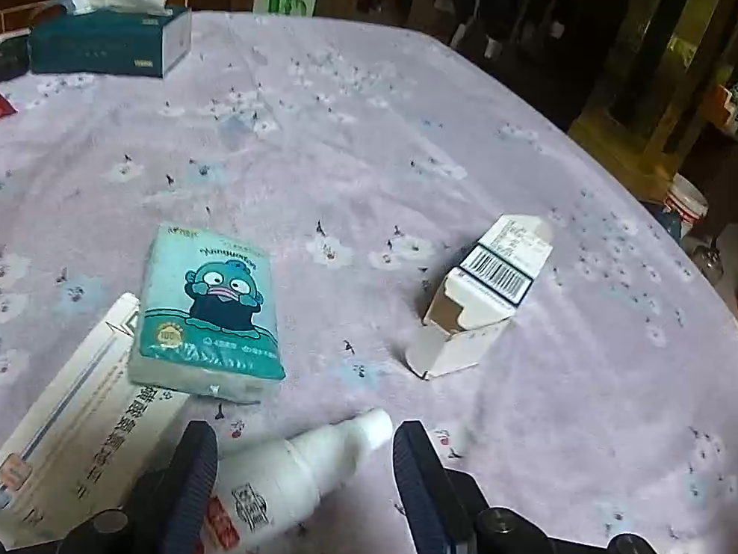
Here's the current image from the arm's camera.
If someone viewed this photo upside down, would the white bottle at (277, 482) look higher than the teal tissue pack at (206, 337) to them? -> yes
If you covered the right half of this photo with your hand, would most of the teal tissue pack still be visible? -> yes
